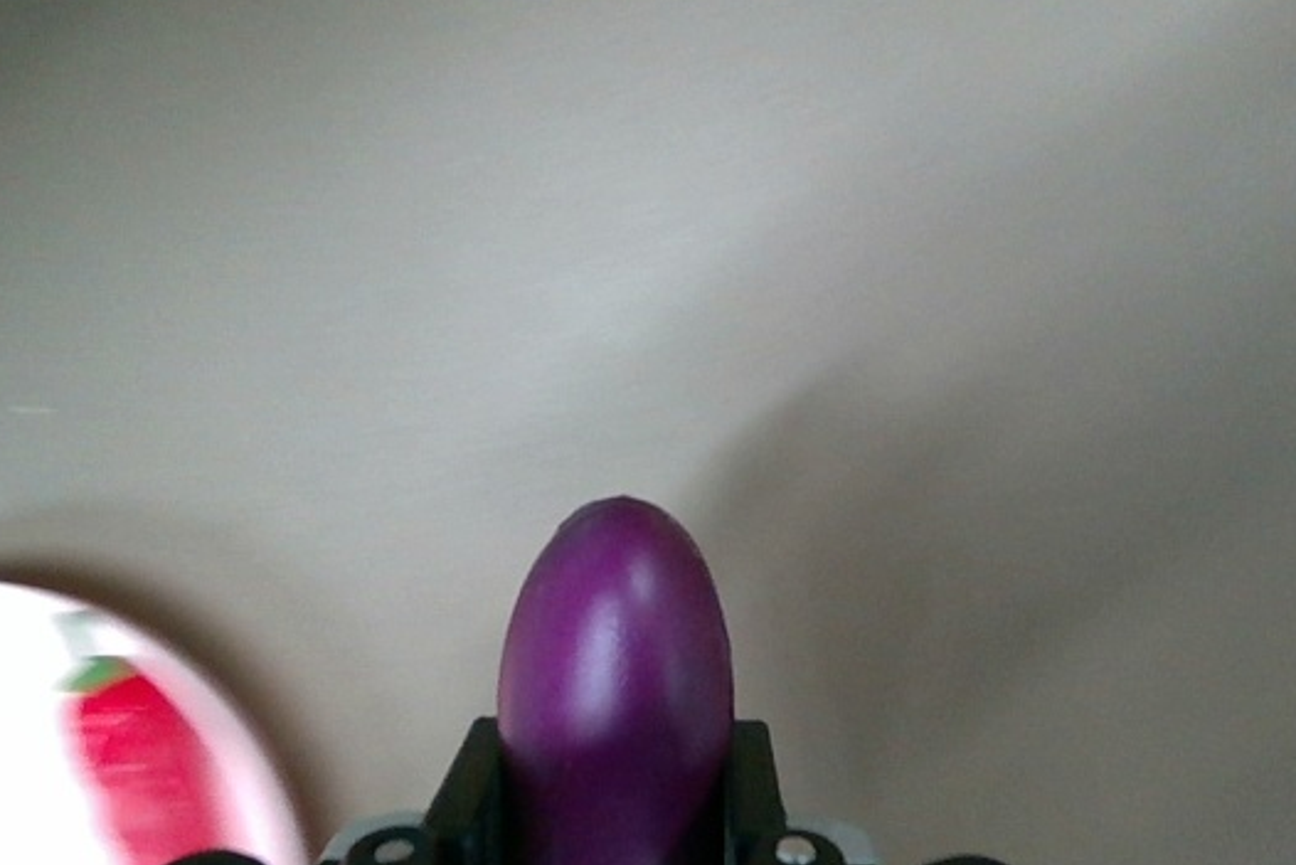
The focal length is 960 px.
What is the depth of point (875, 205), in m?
0.278
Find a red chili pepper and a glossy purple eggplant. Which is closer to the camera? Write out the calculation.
Red chili pepper: at (141, 757), depth: about 27.7 cm
Glossy purple eggplant: at (617, 646), depth: about 13.4 cm
Compare the depths: 13.4 < 27.7
Closer: glossy purple eggplant
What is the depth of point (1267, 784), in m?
0.287
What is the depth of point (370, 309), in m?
0.291
